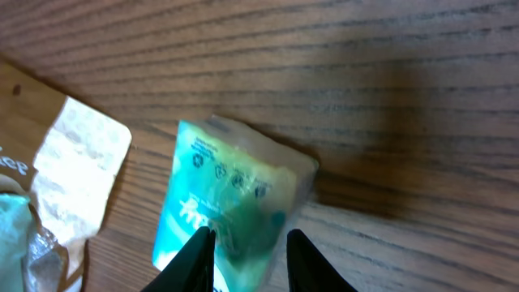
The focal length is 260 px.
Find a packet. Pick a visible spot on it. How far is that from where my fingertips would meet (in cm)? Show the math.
Where the fingertips would meet: at (256, 241), depth ≈ 9.5 cm
Packet: at (242, 178), depth ≈ 8.9 cm
Ahead = object depth - fingertip depth = 8.9 - 9.5 = -0.6 cm
Right of the fingertips ≈ -0.5 cm
Down from the fingertips ≈ -2.4 cm
Distance = √(ahead² + right² + down²) = √((-0.6)² + (-0.5)² + (-2.4)²) = 2.5 cm
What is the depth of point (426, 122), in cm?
8.9
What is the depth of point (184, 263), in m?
0.067
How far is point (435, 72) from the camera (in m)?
0.085
